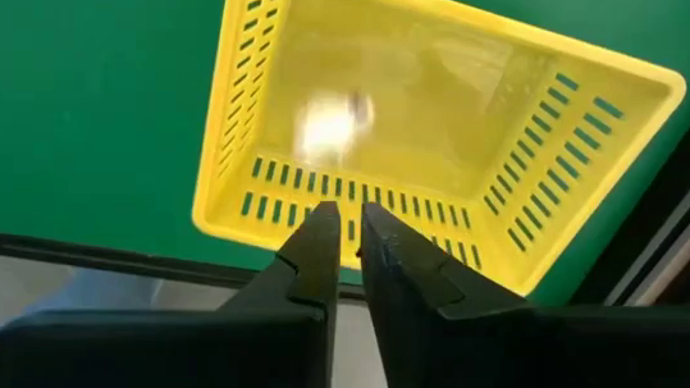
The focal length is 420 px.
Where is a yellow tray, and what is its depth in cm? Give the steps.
Location: (576, 183)
Edge pixels: (212, 81), (603, 199)
Apparent size = sqrt((603 - 212)**2 + (199 - 81)**2) = 408 px
Actual size ~ 15.6 cm
Distance = focal length * actual size / apparent size = 420 * 15.6 / 408 = 16.1 cm
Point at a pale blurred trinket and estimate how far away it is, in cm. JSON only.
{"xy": [333, 126], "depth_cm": 20.8}
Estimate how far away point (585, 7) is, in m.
0.18
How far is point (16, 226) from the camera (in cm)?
25.1
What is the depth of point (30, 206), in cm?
24.3
